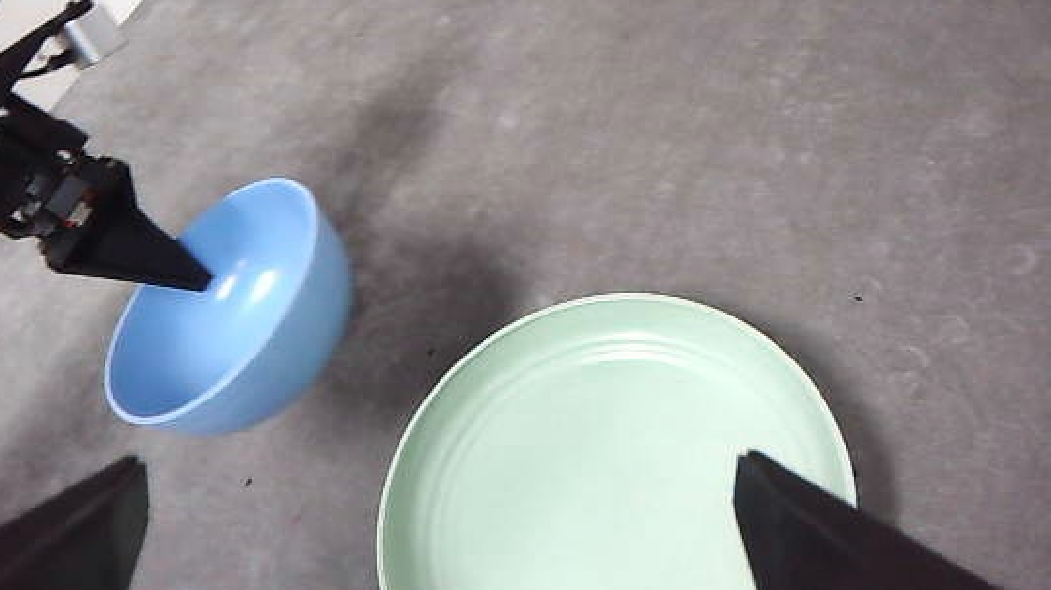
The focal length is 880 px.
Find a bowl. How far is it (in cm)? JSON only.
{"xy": [233, 303], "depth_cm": 48.8}
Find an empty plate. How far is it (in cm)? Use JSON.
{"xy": [610, 520], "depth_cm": 37.2}
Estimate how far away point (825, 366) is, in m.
0.378
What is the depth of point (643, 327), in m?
0.407
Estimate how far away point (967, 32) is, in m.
0.443
